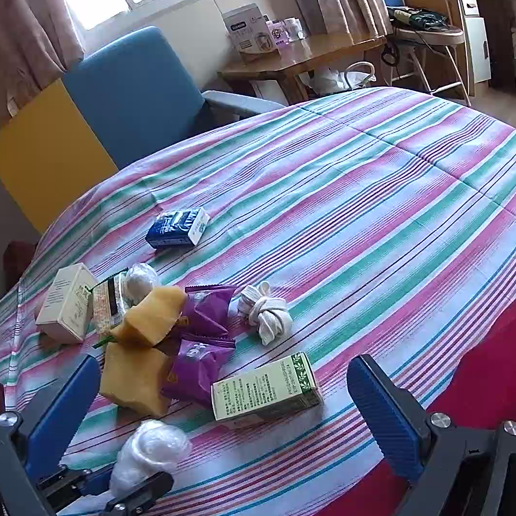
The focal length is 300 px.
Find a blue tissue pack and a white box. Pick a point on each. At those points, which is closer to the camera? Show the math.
Blue tissue pack: at (178, 228), depth: about 36.8 cm
White box: at (62, 319), depth: about 31.8 cm
Compare the depths: 31.8 < 36.8
Closer: white box
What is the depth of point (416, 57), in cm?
100.2
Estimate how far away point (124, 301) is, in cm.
33.3
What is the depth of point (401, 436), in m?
0.06
